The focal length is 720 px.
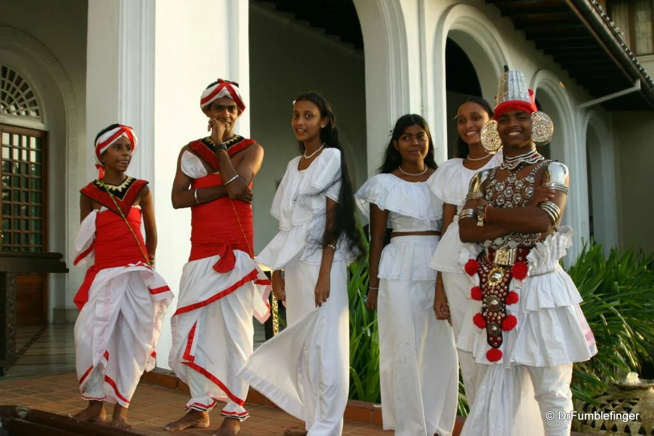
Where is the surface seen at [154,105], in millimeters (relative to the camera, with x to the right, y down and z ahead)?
(-1226, -795, 5121)

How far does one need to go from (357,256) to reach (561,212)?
108 centimetres

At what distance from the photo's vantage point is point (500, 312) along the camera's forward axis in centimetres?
294

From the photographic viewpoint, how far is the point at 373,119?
7941mm

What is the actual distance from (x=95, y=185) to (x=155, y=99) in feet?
4.34

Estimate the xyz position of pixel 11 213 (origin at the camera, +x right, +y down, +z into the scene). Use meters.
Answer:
(-4.00, -0.05, 9.16)

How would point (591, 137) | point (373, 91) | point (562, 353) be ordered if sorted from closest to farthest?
point (562, 353), point (373, 91), point (591, 137)

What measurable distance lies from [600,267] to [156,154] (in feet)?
17.5

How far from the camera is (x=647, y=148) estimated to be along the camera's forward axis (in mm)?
16953

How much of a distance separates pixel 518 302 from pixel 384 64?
212 inches

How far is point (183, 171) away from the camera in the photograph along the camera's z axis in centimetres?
380

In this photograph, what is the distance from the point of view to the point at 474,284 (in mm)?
3096

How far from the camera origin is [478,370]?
314 cm

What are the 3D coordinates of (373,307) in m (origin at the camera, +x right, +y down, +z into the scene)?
(0.24, 0.47, 3.80)

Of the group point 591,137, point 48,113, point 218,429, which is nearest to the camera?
point 218,429

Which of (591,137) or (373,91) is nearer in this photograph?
(373,91)

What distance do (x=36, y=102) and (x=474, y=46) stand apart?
19.6ft

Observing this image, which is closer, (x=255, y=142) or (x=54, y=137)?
(x=255, y=142)

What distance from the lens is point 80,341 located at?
12.3 ft

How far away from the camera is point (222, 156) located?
11.9ft

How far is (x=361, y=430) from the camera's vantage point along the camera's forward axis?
4031mm

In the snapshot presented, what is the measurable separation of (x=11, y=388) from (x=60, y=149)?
5.50 meters

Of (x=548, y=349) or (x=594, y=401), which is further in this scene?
(x=594, y=401)
